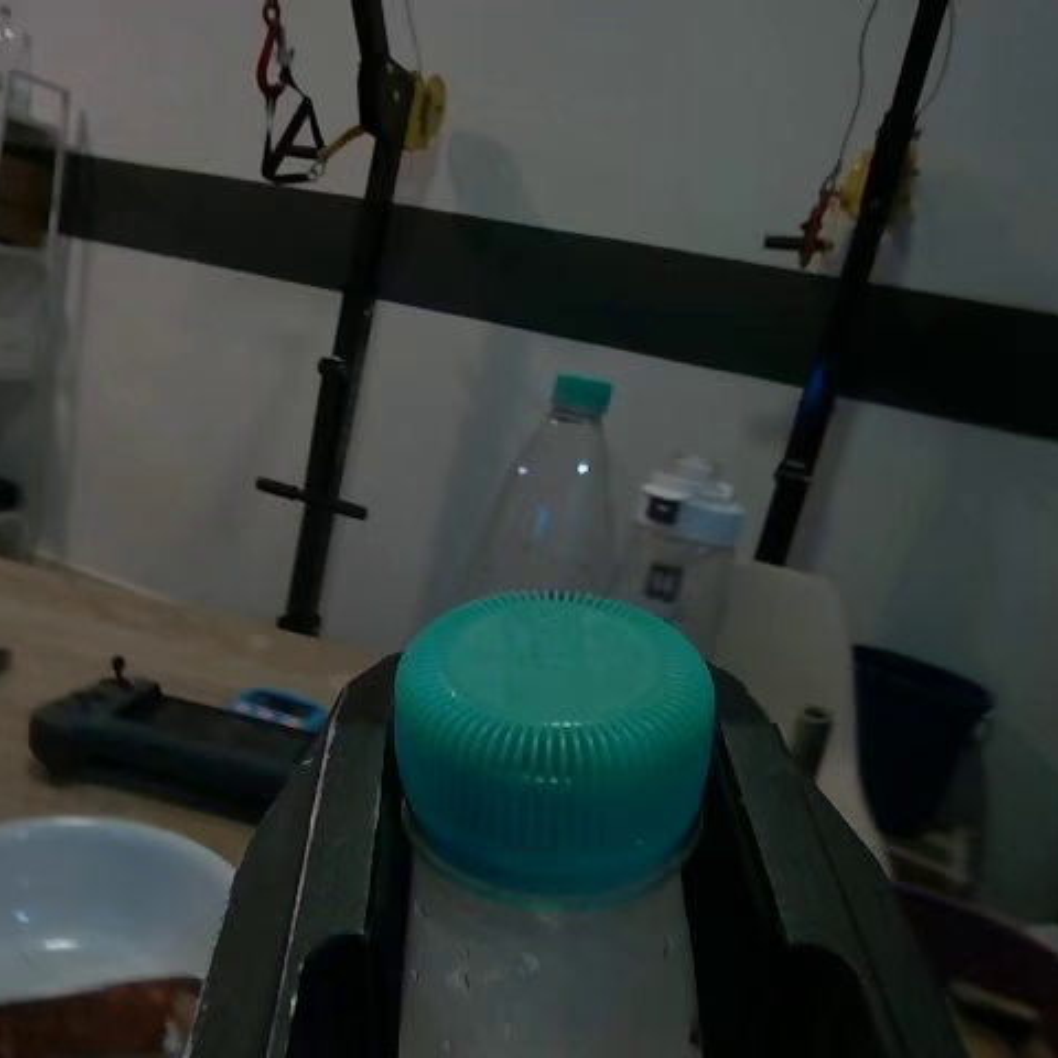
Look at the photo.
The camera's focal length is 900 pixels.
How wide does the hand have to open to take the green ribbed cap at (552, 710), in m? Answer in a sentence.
A grasp on the green ribbed cap at (552, 710) requires a jaw opening of about 0.026 meters.
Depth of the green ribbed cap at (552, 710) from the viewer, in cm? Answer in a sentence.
From the lens, the green ribbed cap at (552, 710) is about 7.1 centimeters away.
